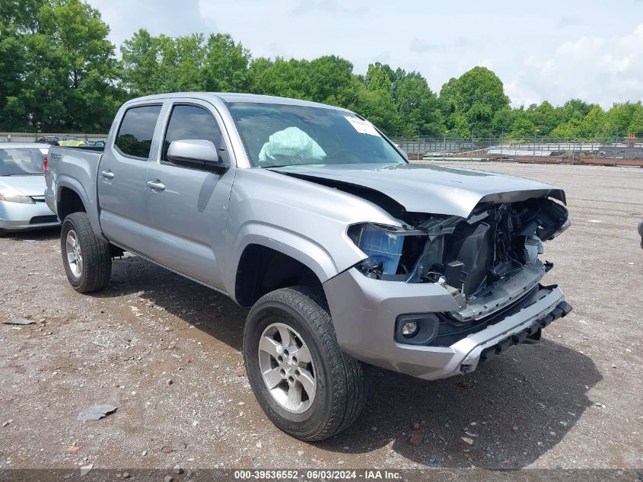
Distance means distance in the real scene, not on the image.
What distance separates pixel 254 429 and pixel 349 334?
1.06m

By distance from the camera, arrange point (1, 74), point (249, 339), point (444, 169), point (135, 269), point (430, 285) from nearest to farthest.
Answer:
point (430, 285) < point (249, 339) < point (444, 169) < point (135, 269) < point (1, 74)

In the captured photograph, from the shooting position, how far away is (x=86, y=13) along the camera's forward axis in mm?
52656

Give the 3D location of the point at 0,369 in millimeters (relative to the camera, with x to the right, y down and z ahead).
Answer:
(-2427, 972, 4070)

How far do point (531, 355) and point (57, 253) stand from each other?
6715mm

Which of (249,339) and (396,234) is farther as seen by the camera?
(249,339)

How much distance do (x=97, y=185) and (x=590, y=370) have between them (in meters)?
4.70

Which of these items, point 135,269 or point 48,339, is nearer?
point 48,339

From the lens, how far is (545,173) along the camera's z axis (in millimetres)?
29406

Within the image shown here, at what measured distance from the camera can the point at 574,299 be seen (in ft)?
19.7

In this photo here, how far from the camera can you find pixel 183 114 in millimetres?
4434

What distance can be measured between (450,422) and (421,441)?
323 mm

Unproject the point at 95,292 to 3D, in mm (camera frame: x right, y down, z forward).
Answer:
(-2480, 568, 5910)

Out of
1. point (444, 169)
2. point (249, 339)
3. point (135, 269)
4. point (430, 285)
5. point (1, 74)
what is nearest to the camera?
point (430, 285)

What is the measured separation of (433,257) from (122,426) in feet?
7.16

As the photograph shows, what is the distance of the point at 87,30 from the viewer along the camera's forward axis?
50531 mm

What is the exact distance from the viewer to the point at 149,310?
17.9 ft

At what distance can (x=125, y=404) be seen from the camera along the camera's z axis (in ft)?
11.9

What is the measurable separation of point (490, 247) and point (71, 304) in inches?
168

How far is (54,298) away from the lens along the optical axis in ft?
18.9

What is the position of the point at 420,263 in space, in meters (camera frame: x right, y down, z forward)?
(0.53, 0.12, 2.90)

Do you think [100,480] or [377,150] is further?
[377,150]

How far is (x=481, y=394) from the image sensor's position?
3885 millimetres
